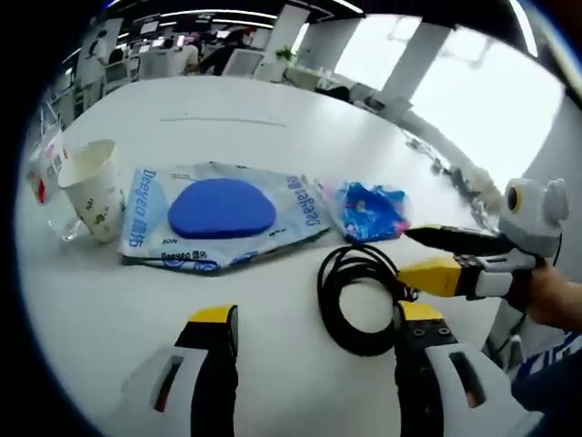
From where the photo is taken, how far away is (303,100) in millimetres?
632

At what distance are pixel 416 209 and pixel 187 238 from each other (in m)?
0.398

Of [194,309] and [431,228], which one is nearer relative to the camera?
[194,309]

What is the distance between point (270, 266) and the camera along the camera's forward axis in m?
0.172

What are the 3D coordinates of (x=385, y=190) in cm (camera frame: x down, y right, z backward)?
(-5.2, 11.7, -28.0)

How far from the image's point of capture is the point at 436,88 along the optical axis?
1.580m

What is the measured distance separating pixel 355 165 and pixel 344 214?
0.185 metres

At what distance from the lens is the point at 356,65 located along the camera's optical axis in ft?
8.814

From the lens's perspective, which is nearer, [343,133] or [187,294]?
[187,294]

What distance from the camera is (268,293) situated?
15.4 cm

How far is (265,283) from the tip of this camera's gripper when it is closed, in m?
0.050

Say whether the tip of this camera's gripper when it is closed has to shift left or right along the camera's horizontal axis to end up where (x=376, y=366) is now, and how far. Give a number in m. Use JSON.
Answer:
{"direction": "right", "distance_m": 0.064}

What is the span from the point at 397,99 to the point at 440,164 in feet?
4.252

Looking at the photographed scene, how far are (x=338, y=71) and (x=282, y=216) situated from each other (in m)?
4.361

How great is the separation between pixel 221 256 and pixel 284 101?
585 mm

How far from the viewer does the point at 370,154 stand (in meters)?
0.460

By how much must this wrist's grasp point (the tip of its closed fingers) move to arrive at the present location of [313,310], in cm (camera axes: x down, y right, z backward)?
(2.5, 0.6, -3.3)

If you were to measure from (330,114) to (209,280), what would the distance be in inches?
26.16

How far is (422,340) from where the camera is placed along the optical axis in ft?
0.214

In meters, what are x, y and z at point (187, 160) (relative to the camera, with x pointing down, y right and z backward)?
(-0.089, -0.170, -0.220)

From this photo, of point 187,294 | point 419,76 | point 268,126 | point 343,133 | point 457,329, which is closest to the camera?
point 187,294

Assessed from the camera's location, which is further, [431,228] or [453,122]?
[453,122]

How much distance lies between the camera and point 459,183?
0.719m

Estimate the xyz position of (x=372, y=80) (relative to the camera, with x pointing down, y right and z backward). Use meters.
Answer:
(-2.465, 1.075, -2.501)

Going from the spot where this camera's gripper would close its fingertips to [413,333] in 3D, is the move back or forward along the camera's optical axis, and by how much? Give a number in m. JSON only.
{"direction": "back", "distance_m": 0.052}

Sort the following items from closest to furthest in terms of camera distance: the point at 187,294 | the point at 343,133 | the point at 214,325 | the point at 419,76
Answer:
the point at 214,325
the point at 187,294
the point at 343,133
the point at 419,76

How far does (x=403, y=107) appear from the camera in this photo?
5.180ft
